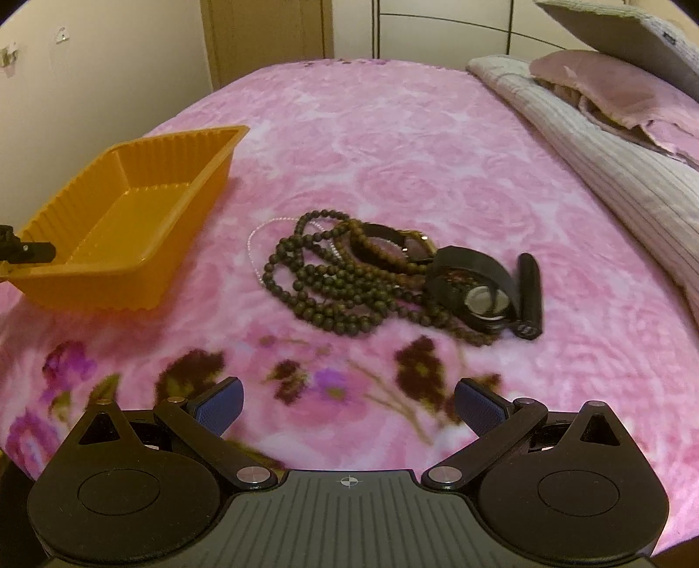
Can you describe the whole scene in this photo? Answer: A bed with a pink floral sheet holds a pile of dark beaded strands and some black, rounded accessories. A yellow open container is at the left, and striped bedding and pillows lie along the right side. Dark gripper fingers with blue pads reach in from the bottom edge.
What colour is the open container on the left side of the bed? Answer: The container is yellow.
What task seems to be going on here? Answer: Probably tidying accessories into a container
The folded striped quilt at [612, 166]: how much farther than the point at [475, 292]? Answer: Roughly 9.1cm.
